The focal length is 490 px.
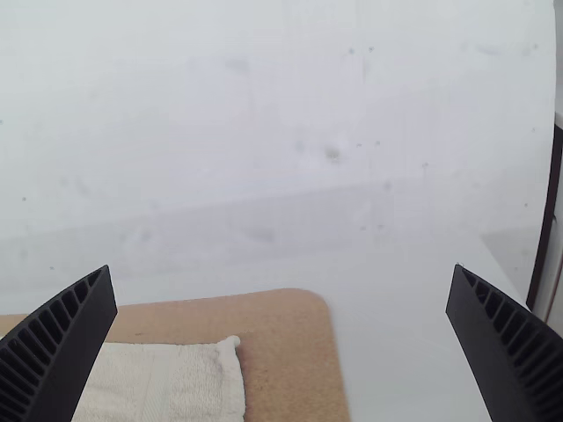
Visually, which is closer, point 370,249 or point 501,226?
point 370,249

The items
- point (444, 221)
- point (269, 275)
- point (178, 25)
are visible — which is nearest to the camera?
point (269, 275)

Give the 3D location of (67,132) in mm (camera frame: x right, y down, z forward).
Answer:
(-353, -144, 691)

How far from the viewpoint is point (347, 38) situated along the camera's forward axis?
0.642 m

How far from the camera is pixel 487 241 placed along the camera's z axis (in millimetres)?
828

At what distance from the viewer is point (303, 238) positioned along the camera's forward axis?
807 millimetres

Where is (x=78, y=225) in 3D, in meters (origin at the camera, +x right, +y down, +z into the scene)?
(-0.367, 0.006, 0.783)

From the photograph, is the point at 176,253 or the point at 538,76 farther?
the point at 176,253

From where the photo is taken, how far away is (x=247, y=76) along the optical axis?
66.5cm

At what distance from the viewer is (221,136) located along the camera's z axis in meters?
0.711

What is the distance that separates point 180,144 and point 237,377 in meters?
0.445

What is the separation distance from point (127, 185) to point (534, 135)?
68.9 centimetres

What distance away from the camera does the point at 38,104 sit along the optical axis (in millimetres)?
660

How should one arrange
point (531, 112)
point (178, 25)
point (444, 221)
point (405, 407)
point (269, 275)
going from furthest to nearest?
1. point (444, 221)
2. point (531, 112)
3. point (178, 25)
4. point (269, 275)
5. point (405, 407)

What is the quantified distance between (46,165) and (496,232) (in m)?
0.806

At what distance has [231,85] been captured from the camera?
672 mm

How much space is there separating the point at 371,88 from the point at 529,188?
1.165ft

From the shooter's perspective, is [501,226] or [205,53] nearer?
[205,53]

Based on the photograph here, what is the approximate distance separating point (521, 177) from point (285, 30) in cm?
47.5

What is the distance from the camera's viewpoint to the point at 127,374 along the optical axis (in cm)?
37.6

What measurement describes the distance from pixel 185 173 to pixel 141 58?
7.82 inches

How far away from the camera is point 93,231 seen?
0.790 meters

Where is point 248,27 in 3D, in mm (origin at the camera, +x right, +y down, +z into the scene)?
(-55, -273, 630)
